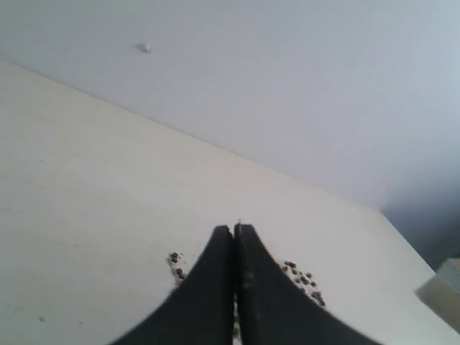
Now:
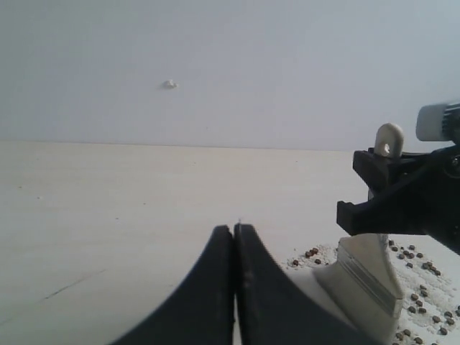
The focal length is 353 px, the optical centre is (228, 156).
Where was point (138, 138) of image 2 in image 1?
[89, 86]
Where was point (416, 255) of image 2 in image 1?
[312, 285]
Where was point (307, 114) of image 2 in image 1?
[261, 127]
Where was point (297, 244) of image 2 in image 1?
hidden
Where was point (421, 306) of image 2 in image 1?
hidden
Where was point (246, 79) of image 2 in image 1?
[220, 72]
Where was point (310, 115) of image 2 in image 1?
[264, 129]
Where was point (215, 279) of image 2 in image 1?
on the gripper
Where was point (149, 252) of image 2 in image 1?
[66, 206]
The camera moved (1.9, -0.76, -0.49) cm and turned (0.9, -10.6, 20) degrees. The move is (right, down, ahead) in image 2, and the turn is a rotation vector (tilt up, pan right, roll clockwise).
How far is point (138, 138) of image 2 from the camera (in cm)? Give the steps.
Same point in image 1: (89, 86)
Lens distortion: small
Without the rotation = (89, 86) rotated by (-0.9, 10.6, -20) degrees = (146, 133)
Parallax in x = 146 - 138 = 8 px, too small to triangulate
Estimated depth ≈ 67.0 cm
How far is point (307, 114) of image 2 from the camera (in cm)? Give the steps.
Same point in image 1: (261, 127)
Lens distortion: small
Without the rotation = (261, 127) rotated by (-0.9, 10.6, -20) degrees = (316, 110)
Parallax in x = 316 - 307 = 9 px, too small to triangulate
Estimated depth ≈ 74.8 cm
